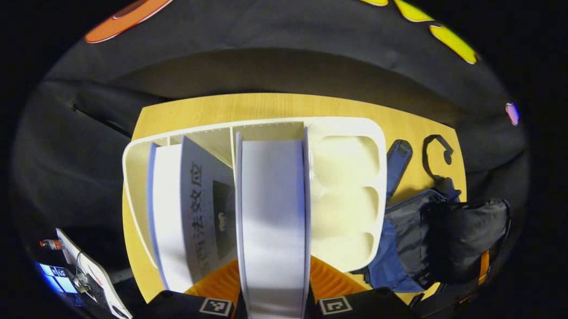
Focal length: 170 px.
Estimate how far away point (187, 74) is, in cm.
27.3
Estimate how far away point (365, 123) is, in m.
0.169
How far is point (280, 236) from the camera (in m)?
0.090
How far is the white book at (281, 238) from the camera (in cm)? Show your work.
Actual size ≈ 4.0 cm
Endpoints: (237, 240), (309, 238)
Size in the image = √((309 − 237)² + (240 − 238)²) = 72 px
Distance = focal length × actual size ÷ size in the image = 170 × 4.0 ÷ 72 = 9.4 cm
